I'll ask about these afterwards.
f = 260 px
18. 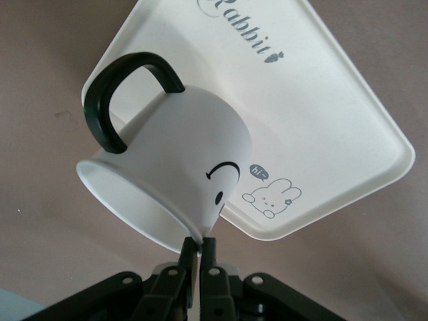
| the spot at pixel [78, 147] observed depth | 310 mm |
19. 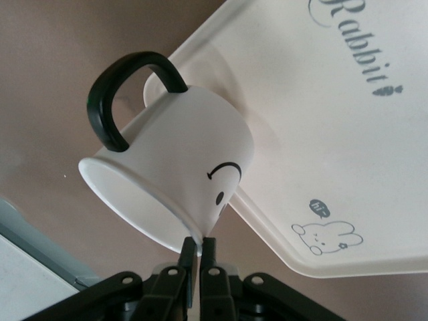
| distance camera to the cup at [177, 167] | 137 mm |
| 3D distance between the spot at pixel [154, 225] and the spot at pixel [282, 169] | 129 mm |
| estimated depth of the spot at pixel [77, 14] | 221 mm |
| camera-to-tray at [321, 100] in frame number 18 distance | 248 mm |
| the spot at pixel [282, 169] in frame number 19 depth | 248 mm |
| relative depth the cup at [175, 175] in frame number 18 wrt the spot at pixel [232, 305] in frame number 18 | 45 mm |
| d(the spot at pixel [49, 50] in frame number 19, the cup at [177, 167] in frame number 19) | 221 mm |
